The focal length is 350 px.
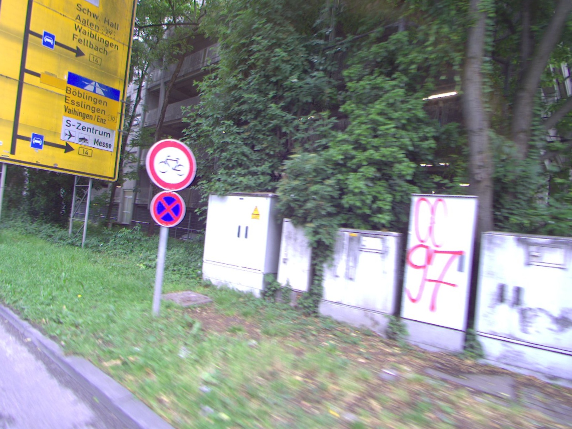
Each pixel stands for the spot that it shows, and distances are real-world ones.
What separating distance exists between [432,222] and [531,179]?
1613 mm

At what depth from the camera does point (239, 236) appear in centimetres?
646

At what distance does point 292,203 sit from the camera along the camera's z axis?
5626 millimetres

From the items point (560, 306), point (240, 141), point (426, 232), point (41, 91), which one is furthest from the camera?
point (41, 91)

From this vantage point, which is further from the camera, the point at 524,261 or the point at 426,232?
the point at 426,232

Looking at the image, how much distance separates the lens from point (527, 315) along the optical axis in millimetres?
4016

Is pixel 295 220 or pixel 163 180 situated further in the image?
pixel 295 220

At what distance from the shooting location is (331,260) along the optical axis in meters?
5.36

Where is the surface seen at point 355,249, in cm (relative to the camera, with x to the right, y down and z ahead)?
(103, 49, 518)

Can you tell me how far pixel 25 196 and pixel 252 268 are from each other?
43.5 ft

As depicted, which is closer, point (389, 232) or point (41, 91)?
point (389, 232)

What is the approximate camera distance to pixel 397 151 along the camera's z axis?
4987mm

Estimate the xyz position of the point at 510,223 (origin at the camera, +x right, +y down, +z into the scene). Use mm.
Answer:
(3300, 127, 5125)

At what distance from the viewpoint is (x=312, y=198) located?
18.2ft

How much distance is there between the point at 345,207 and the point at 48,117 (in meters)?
8.42

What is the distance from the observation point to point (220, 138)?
24.4 feet

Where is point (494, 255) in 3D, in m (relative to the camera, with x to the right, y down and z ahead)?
(2.56, 0.48, 4.27)

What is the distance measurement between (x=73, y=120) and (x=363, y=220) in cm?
878

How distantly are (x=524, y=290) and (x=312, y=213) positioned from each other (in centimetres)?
288

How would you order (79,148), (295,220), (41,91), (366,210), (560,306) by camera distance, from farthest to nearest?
(79,148) > (41,91) > (295,220) > (366,210) > (560,306)

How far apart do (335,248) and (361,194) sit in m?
0.91

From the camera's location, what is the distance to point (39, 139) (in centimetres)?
931

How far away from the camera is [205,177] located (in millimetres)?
8293
